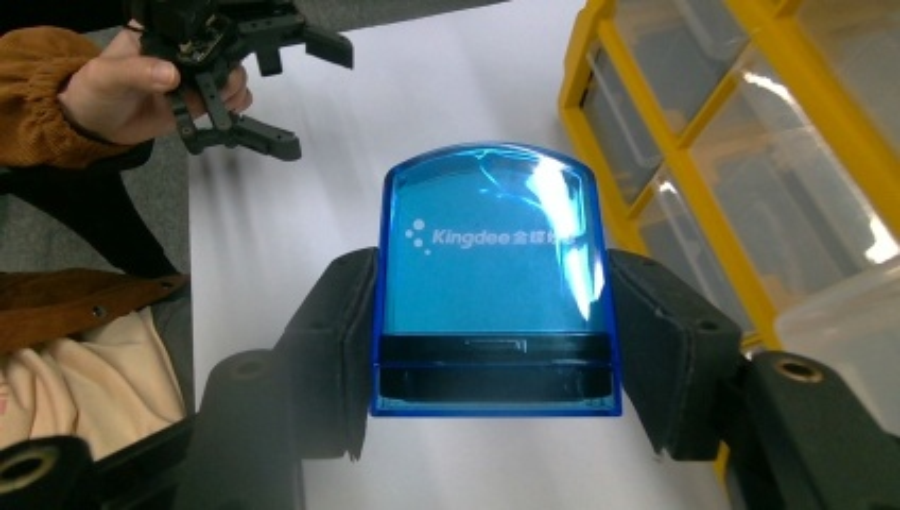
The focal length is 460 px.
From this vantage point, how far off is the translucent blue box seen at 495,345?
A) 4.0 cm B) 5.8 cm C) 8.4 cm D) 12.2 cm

C

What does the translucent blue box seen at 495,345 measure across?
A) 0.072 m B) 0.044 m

B

